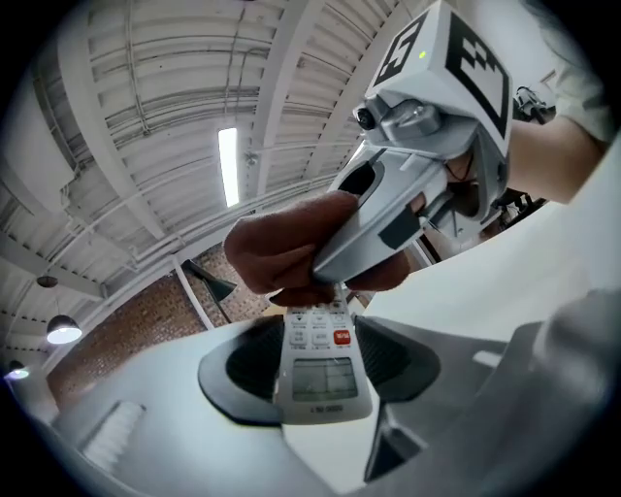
The cloth at x=276, y=255 is how far from the camera? (in meters) Answer: 0.11
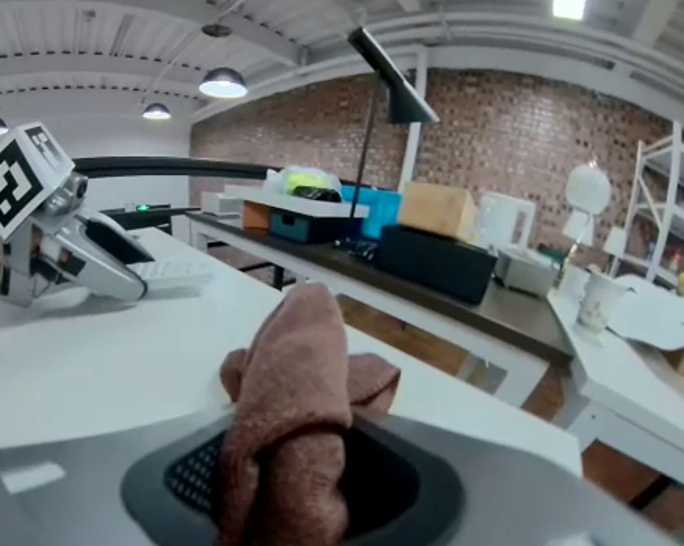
The spot at x=388, y=202 is how far from the camera? (in meters) Answer: 0.72
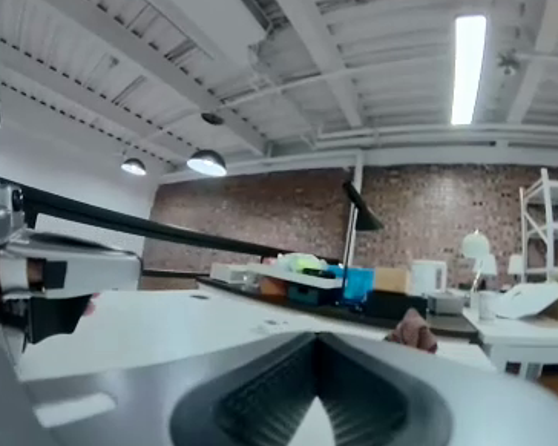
The spot at x=457, y=267 is how far from the camera? (in meters) Answer: 2.14
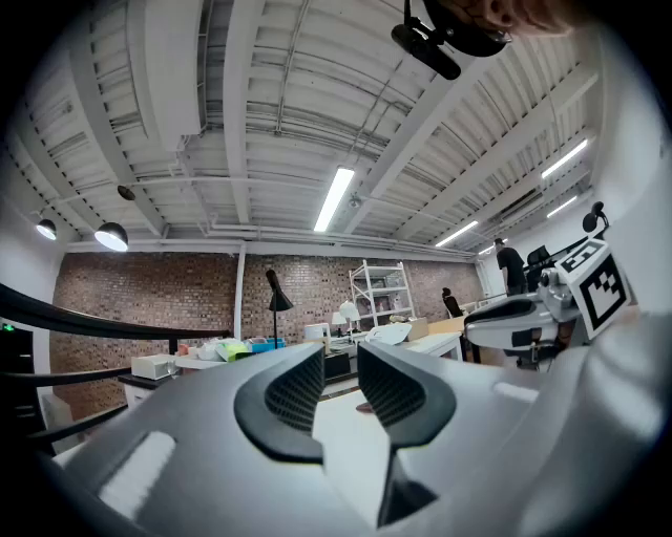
The spot at x=399, y=128 is how far from the camera? (in meters) Answer: 1.53
